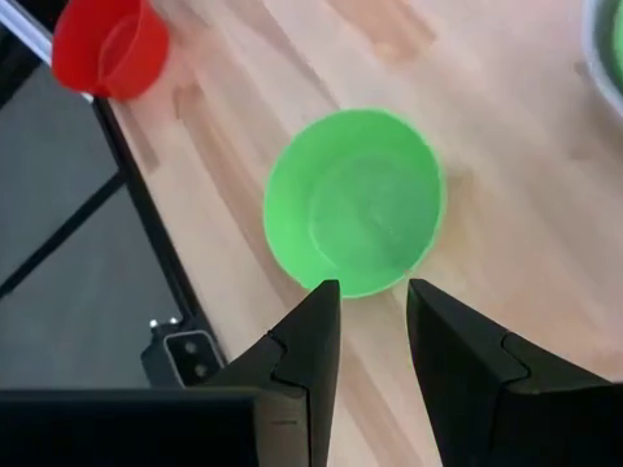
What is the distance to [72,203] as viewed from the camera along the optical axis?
1.81m

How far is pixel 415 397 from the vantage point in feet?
0.88

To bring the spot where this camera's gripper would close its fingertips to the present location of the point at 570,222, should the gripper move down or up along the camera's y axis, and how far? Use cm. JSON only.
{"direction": "up", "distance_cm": 2.4}

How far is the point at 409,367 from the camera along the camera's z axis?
27.2cm

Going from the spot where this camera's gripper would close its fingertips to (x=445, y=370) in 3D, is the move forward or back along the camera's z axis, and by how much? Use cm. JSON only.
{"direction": "back", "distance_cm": 3.0}

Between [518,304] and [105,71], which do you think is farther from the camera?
[105,71]

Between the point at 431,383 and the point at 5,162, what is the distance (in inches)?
98.45

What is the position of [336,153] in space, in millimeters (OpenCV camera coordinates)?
(18, -57, 302)

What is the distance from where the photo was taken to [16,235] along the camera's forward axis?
6.427 ft

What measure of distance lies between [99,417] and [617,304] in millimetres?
268

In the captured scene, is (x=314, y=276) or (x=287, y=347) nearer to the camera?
(x=287, y=347)

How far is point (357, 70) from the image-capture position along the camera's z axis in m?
0.32

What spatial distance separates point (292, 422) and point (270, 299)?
28.2 centimetres

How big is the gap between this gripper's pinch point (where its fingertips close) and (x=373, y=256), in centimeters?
18.6

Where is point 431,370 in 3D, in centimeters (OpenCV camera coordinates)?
(2.5, 2.8, 8.6)

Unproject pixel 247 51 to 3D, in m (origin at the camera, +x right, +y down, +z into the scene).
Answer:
(-0.056, -0.161, 0.376)

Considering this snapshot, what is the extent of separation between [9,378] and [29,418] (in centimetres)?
223.9

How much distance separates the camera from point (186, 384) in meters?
0.29

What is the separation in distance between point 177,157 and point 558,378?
0.38 metres

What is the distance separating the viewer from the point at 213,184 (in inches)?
14.57

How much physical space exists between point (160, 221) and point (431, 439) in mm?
286

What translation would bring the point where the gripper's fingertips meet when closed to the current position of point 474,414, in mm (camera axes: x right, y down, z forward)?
(8, 11, -41)

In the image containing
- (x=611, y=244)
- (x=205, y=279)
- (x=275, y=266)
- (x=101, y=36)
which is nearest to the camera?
(x=611, y=244)

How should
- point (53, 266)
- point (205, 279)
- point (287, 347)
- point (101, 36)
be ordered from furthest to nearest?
1. point (53, 266)
2. point (101, 36)
3. point (205, 279)
4. point (287, 347)

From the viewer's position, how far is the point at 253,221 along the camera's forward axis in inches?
13.58

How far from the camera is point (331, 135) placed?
286 millimetres
